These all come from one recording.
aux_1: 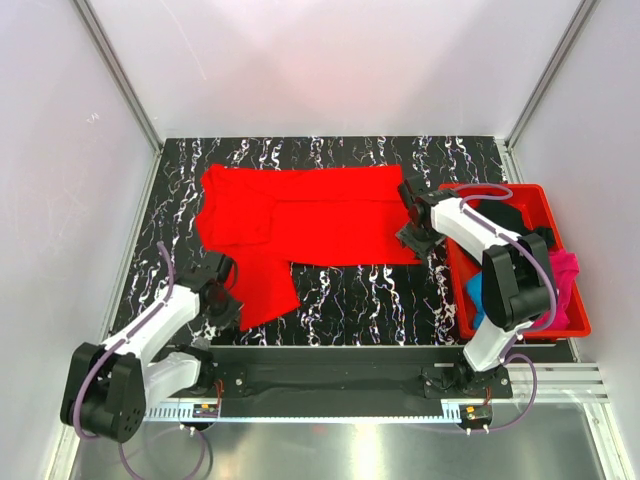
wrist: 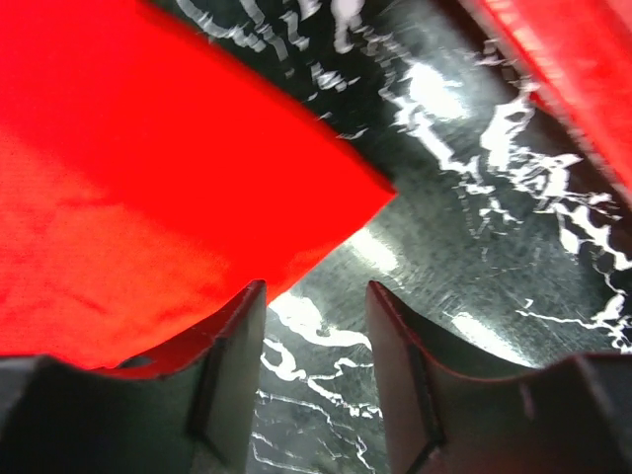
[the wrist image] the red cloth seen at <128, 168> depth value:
18 centimetres
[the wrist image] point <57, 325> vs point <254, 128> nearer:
point <254, 128>
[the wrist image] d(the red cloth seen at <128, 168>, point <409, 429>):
16 centimetres
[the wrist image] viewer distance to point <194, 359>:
8 centimetres
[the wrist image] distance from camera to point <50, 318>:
24 centimetres
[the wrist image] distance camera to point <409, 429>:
9 centimetres
